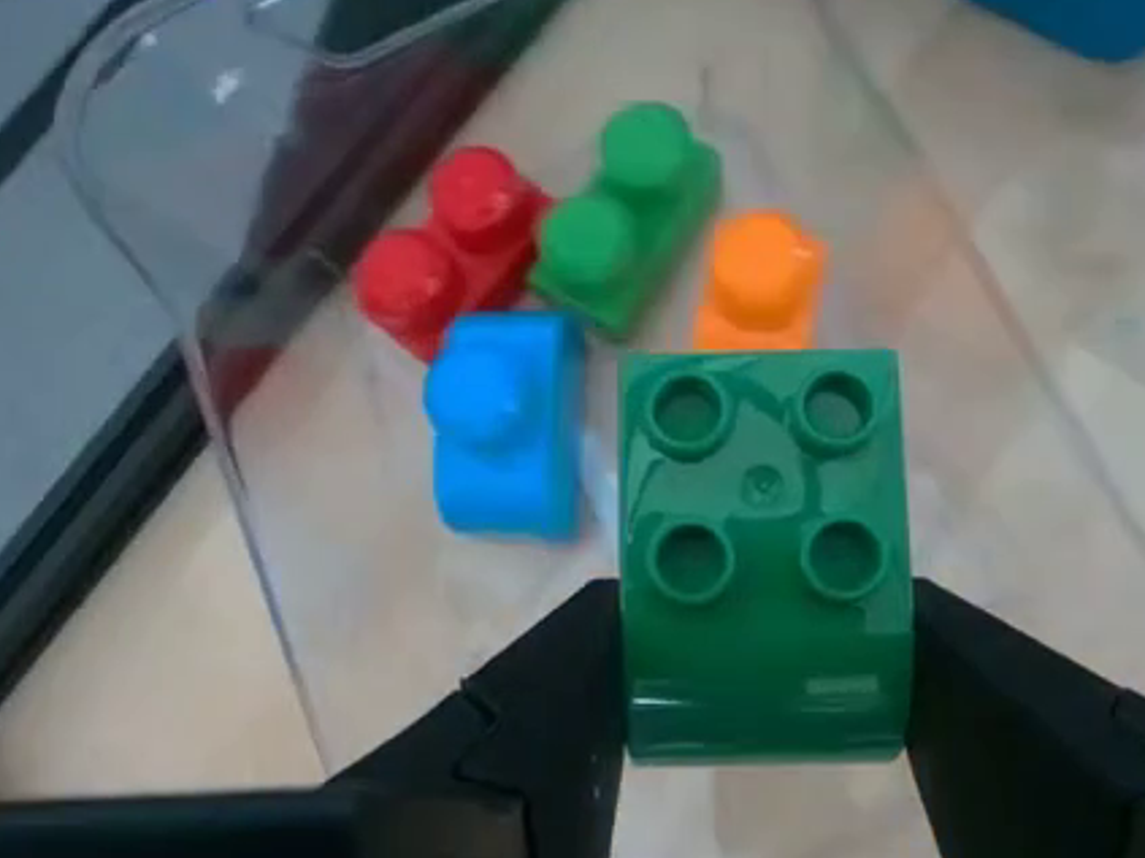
Prompt: What's the grasp width for the green four-stud brick? Reply in plain English.
Response: To fit around the green four-stud brick, the fingers should spread 31mm.

Prompt: Whats the length of the green four-stud brick
Reply in plain English.
Response: At its longest, the green four-stud brick measures roughly 44mm.

Prompt: For this image, determine the depth of the green four-stud brick. Reply in plain English.
Response: The depth of the green four-stud brick is 93mm.

